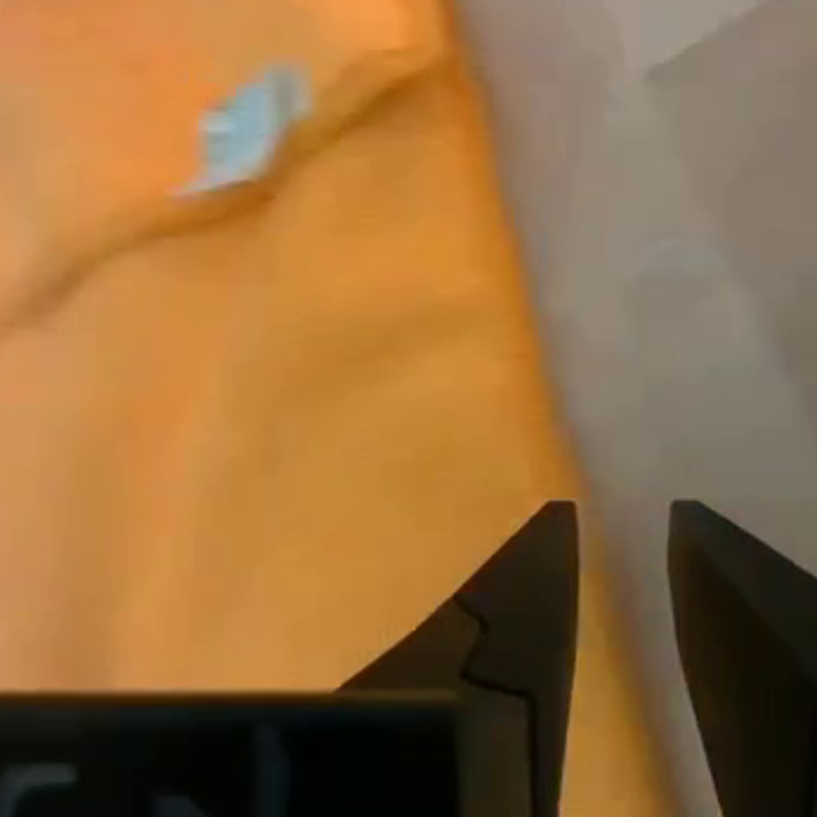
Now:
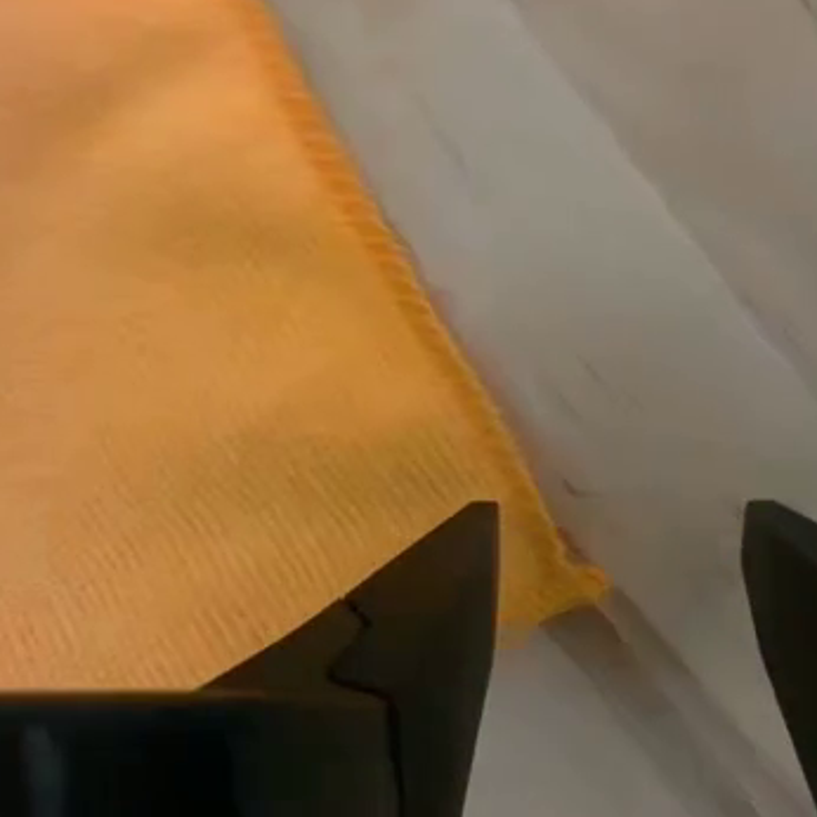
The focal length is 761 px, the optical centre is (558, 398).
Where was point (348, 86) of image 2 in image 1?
[608, 369]
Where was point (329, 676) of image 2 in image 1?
on the gripper
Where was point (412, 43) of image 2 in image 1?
[673, 344]
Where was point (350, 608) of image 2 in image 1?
on the gripper
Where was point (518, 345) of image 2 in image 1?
hidden
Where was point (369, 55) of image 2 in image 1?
[633, 346]
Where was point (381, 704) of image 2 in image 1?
on the gripper
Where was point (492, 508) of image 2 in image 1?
on the gripper
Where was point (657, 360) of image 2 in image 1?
out of view
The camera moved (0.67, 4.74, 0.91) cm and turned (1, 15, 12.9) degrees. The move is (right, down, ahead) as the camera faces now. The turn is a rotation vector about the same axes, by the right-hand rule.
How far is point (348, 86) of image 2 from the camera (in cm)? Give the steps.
In image 1: (608, 369)
Lens distortion: small
Corrected for the turn = (608, 369) rotated by (-1, -15, -12.9) degrees = (402, 394)
Parallax in y = 394 - 86 = 308 px
Pixels from centre = 394 - 398 = -4 px
Depth = (focal length * move down - pixels from centre * move ahead) / parallax = (761 * 4.74 - (-4) * 0.91) / 308 = (3607.14 - (-3.64)) / 308 = 3610.78 / 308 = 11.7 cm
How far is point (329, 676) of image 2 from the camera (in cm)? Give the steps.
In image 1: it moves with the camera, so can't triangulate
Estimated depth ≈ 5.8 cm
